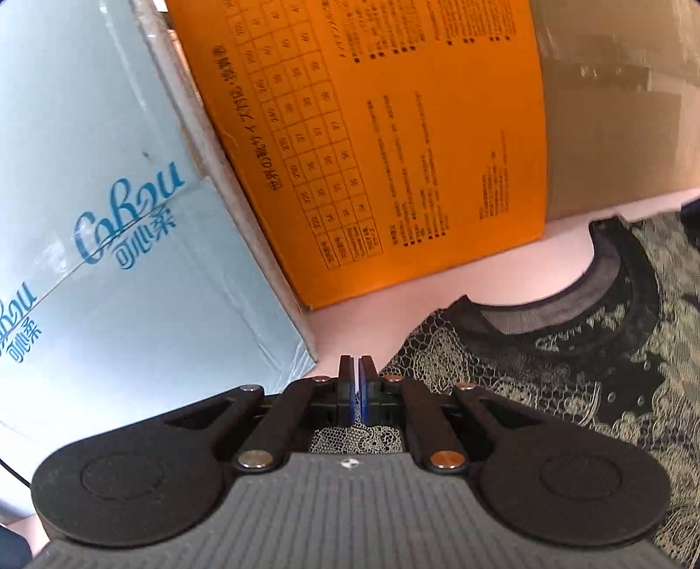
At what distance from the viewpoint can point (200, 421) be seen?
7.9cm

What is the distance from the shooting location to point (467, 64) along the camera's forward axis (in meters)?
0.13

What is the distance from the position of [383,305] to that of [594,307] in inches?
5.45

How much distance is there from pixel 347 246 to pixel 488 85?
0.13m

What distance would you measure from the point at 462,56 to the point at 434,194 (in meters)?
0.08

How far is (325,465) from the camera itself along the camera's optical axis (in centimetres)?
6.1

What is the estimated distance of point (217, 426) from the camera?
0.240 feet

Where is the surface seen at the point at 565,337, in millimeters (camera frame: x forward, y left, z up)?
(157, -119, -26)

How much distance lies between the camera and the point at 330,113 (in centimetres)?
14.7

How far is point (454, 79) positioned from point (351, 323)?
15.8 centimetres

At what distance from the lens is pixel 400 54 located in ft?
0.42

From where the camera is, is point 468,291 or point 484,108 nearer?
point 484,108

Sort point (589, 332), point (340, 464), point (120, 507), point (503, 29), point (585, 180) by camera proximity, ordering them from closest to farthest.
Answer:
point (120, 507) < point (340, 464) < point (503, 29) < point (589, 332) < point (585, 180)

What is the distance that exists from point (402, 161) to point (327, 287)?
9.5cm

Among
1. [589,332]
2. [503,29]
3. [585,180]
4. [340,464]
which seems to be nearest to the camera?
[340,464]

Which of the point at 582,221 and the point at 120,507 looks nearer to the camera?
the point at 120,507

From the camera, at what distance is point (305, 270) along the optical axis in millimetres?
208

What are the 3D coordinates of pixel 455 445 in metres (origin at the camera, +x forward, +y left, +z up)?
(0.066, -0.023, -0.035)

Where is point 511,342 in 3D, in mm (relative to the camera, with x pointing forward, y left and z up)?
(167, -88, -28)

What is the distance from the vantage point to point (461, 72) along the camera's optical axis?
0.14 metres

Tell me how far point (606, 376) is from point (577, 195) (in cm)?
14.1

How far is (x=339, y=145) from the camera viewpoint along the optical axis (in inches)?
6.24

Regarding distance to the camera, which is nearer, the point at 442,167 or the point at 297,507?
the point at 297,507
